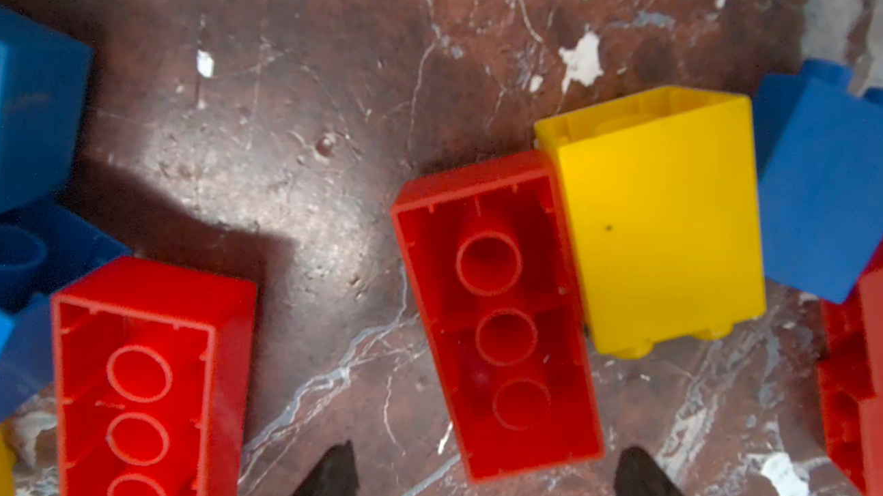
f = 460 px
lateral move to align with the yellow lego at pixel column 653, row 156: 2.8 cm right.
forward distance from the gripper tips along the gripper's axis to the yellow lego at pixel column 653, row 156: 0.9 cm.
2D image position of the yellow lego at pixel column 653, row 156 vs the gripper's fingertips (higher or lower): Higher.
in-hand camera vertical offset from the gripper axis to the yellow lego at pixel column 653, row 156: 6.0 cm up.
